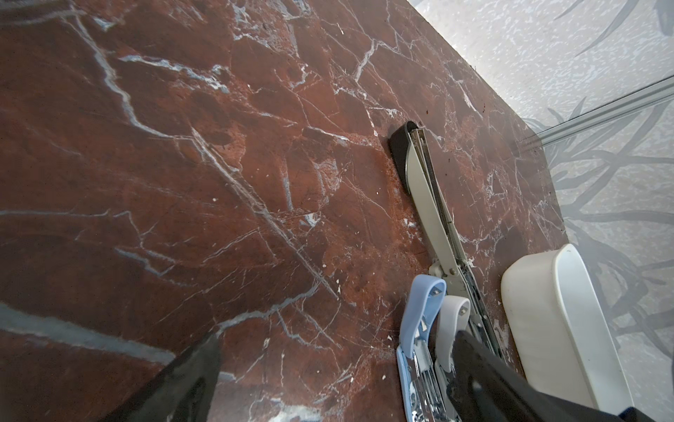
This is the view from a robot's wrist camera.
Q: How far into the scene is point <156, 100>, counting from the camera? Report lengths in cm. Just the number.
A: 13.5
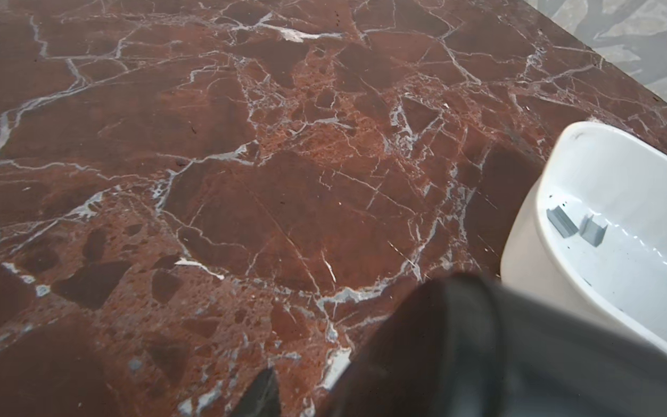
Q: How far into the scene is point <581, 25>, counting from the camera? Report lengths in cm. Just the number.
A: 55.7
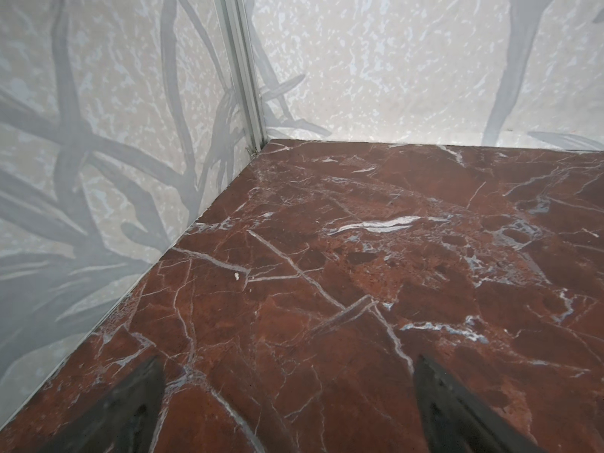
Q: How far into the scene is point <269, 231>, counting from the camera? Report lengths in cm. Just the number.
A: 28.8
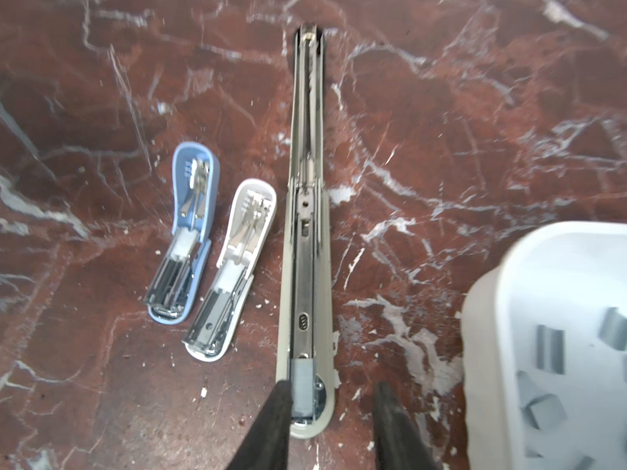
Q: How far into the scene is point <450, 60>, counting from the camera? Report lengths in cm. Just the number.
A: 25.2
